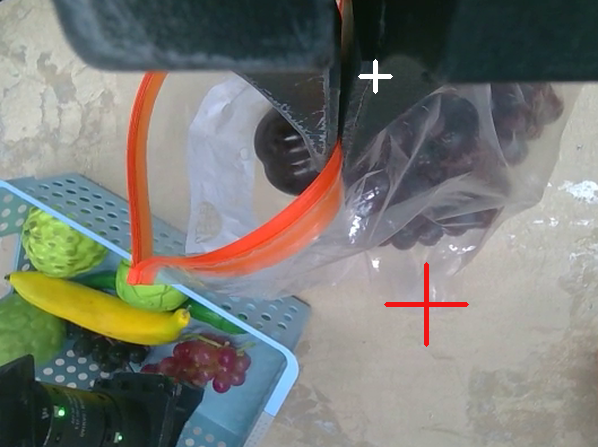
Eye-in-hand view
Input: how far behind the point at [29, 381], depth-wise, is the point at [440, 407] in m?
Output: approximately 0.131 m
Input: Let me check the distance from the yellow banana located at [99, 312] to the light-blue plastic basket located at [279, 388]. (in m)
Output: approximately 0.179 m
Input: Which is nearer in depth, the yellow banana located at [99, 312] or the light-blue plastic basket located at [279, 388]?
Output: the light-blue plastic basket
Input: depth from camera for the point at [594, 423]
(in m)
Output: approximately 0.356 m
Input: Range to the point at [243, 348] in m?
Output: approximately 0.431 m
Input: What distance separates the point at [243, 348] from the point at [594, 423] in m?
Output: approximately 0.318 m
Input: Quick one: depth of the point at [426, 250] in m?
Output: approximately 0.352 m
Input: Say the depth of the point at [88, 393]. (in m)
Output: approximately 0.299 m
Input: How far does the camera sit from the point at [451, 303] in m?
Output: approximately 0.362 m
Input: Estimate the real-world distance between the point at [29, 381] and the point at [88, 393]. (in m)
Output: approximately 0.045 m
